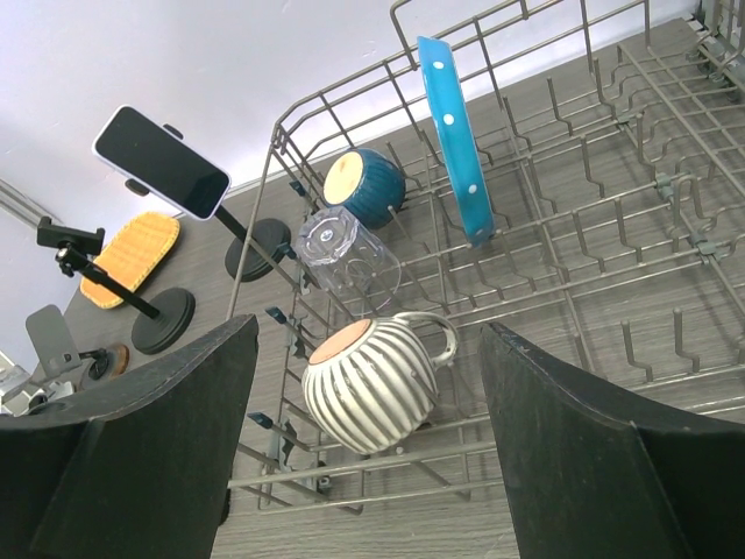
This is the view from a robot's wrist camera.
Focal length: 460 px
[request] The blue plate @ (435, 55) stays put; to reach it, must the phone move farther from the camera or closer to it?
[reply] Closer.
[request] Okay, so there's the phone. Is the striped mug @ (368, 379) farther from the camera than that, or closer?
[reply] Closer.
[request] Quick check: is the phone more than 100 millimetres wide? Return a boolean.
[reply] False
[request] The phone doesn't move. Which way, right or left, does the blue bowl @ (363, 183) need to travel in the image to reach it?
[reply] Left.
